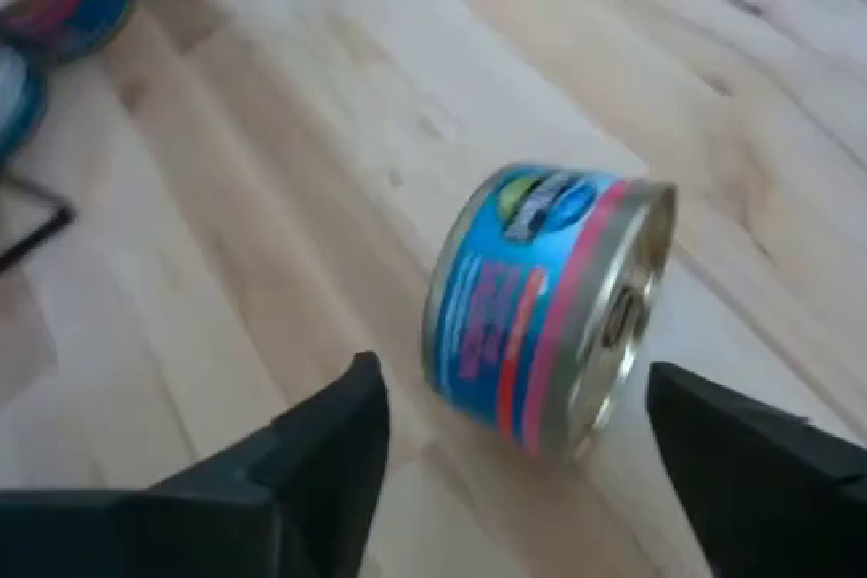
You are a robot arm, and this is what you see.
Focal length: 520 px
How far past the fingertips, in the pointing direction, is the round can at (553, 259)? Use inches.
0.9 inches

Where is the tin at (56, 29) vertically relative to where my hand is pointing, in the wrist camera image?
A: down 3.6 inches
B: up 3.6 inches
B

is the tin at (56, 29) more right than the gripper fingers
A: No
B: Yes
A

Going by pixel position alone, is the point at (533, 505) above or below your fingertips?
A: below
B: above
A

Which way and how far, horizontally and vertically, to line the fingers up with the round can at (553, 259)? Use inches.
Right 0.3 inches, up 0.7 inches

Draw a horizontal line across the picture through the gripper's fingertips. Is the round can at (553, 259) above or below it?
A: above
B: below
A

